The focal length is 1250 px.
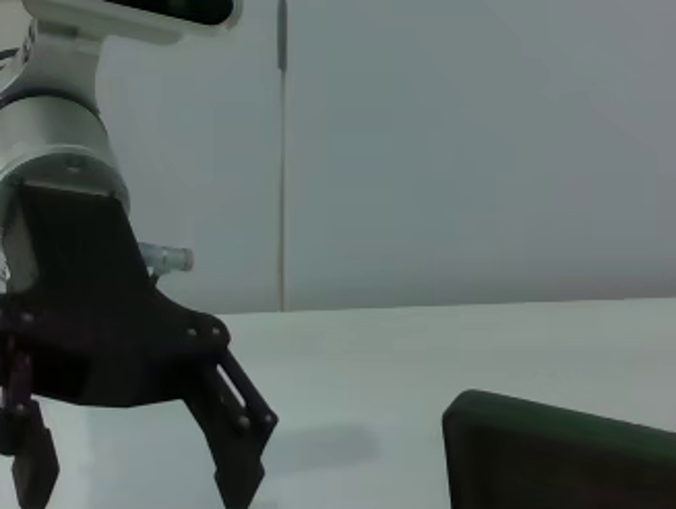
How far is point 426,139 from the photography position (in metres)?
0.822

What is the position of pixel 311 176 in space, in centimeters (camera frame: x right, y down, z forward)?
(-1.8, -5.1, 81.4)

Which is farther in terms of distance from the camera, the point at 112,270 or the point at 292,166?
the point at 292,166

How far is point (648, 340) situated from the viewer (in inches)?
31.58

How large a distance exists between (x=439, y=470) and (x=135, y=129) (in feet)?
1.014

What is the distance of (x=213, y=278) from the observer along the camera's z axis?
827 mm

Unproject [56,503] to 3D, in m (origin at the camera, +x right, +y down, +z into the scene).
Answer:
(-0.126, 0.112, 0.555)

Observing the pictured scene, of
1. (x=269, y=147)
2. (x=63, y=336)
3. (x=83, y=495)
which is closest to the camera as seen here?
(x=63, y=336)

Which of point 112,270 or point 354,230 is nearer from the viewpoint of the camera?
point 112,270

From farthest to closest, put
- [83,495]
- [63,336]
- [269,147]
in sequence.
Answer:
1. [269,147]
2. [83,495]
3. [63,336]

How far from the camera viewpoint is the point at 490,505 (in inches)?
19.97

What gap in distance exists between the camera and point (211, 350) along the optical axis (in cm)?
42.9

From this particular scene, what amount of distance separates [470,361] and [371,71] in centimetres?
19.4

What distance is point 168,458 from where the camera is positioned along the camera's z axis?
23.74 inches

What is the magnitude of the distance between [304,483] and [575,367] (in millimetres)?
231

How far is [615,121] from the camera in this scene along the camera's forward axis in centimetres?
84.7

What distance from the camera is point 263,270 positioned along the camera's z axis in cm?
83.2

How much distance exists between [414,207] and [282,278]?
0.100 m

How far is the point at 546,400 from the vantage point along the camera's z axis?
704 millimetres

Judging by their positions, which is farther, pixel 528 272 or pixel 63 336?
pixel 528 272

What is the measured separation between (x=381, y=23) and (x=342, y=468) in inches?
12.13

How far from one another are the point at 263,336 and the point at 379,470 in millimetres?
195

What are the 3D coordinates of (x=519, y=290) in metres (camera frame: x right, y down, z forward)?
(0.126, 0.025, 0.878)
